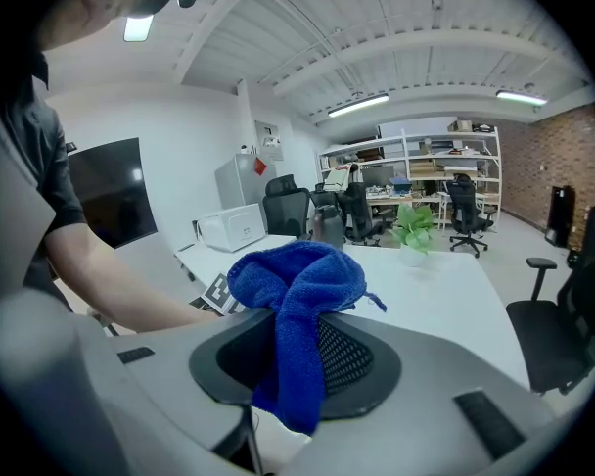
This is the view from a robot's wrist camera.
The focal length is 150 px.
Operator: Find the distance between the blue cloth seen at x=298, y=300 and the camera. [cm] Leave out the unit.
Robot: 9.3
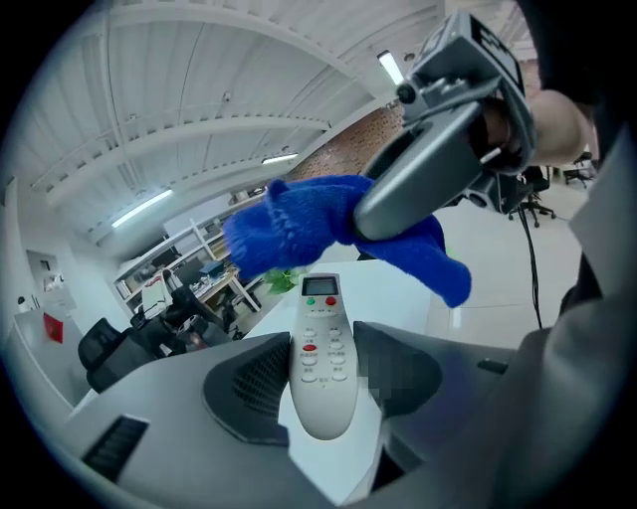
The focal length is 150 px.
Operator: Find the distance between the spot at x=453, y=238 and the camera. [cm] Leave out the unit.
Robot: 164.5
